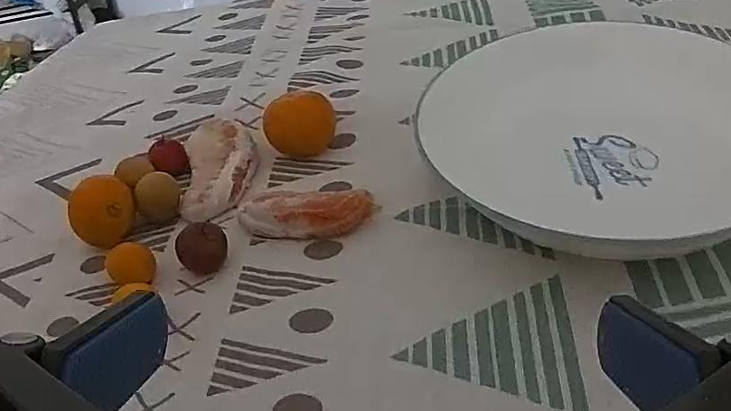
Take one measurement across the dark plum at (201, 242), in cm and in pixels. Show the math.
True span ~ 2.7 cm
Edge pixels: (201, 222), (201, 277)
Span in the image = 277 - 222 = 55 px
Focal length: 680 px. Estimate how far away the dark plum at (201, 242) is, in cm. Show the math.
Depth = focal length * true span / span in the image = 680 * 2.7 / 55 = 33.4 cm
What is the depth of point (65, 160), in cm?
41.9
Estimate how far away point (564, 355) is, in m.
0.247
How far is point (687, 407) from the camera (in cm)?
6.9
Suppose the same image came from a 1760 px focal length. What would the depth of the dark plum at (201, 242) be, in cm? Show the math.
Depth = focal length * true span / span in the image = 1760 * 2.7 / 55 = 86.4 cm
